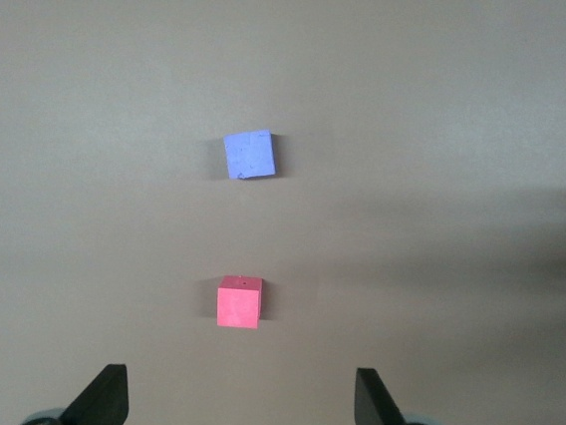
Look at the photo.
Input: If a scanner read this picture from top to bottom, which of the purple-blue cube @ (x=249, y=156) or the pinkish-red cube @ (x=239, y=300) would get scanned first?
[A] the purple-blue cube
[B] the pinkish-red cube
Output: [A]
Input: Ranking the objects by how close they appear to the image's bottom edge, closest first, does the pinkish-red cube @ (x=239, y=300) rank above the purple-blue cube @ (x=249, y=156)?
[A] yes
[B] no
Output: [A]
